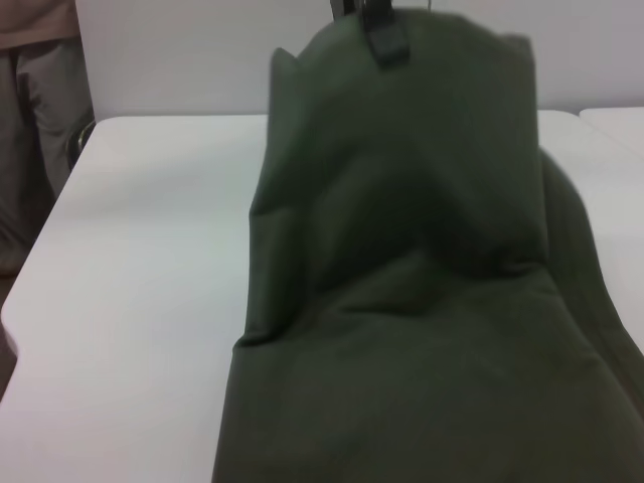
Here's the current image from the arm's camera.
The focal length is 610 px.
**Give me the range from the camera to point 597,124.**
It's 30.7 inches away.

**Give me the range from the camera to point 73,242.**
It's 19.2 inches away.

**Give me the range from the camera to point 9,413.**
It's 12.9 inches away.

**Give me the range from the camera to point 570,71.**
It's 32.4 inches away.

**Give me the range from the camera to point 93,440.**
It's 12.4 inches away.

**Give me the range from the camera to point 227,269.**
It's 18.1 inches away.

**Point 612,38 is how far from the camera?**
31.8 inches, roughly.

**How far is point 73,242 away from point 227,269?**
It's about 5.1 inches.

